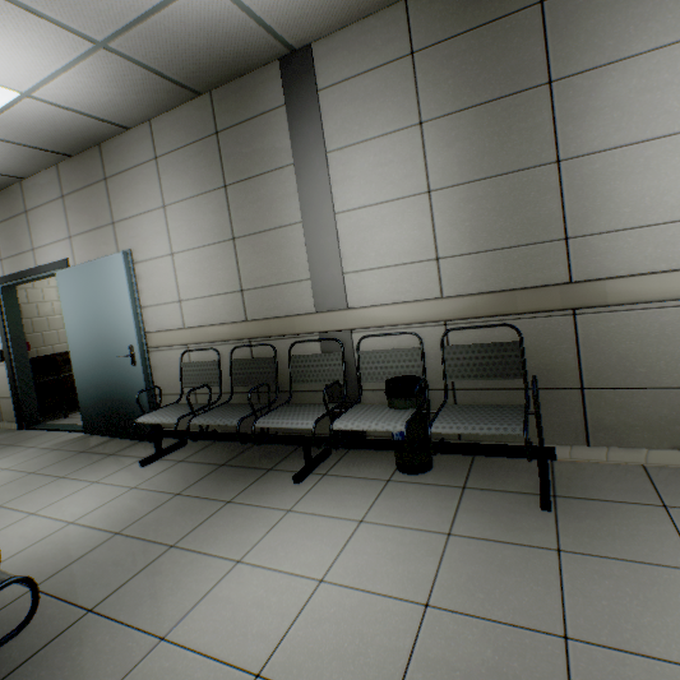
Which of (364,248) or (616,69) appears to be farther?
(364,248)

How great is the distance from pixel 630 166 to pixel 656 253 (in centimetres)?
53

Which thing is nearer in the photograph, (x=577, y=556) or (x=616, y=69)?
(x=577, y=556)

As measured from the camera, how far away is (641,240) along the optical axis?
2.47m

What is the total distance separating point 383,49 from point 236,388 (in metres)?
3.13

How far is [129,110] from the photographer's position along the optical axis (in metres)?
3.63

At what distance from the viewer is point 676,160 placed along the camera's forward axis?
233 centimetres

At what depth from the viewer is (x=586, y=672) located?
4.70 ft

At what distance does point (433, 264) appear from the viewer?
3000 millimetres

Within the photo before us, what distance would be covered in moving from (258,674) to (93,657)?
0.73 metres

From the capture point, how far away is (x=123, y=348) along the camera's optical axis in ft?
14.2

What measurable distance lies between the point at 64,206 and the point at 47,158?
53 cm

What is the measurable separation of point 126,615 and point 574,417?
9.13 ft

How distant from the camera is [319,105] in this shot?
314 centimetres

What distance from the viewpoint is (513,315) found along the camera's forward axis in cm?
284

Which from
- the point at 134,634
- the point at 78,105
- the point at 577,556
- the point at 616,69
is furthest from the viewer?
the point at 78,105

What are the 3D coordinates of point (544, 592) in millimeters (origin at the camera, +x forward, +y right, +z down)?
(1777, 832, 1027)

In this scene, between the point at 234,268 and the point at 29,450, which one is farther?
the point at 29,450

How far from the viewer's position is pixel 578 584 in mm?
1795

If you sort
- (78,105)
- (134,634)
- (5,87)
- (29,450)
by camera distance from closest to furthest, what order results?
(134,634) < (5,87) < (78,105) < (29,450)

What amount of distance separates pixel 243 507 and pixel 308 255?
77.1 inches

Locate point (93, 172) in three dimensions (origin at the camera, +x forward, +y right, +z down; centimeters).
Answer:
(437, -277, -189)

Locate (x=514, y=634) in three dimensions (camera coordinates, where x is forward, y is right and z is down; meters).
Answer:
(1.60, 0.64, 1.08)
